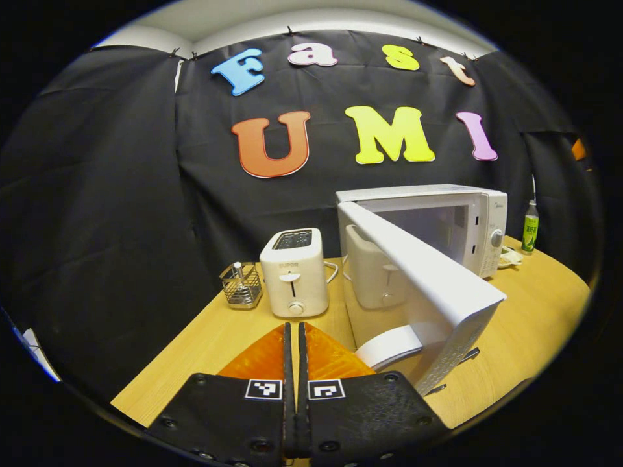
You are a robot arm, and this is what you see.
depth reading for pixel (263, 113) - 26.7 in
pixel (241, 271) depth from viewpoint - 15.4 in
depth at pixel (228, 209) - 29.1 in
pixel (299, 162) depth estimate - 28.4 in
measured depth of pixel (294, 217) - 29.7 in
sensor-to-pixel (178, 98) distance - 24.1 in
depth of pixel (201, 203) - 28.7 in
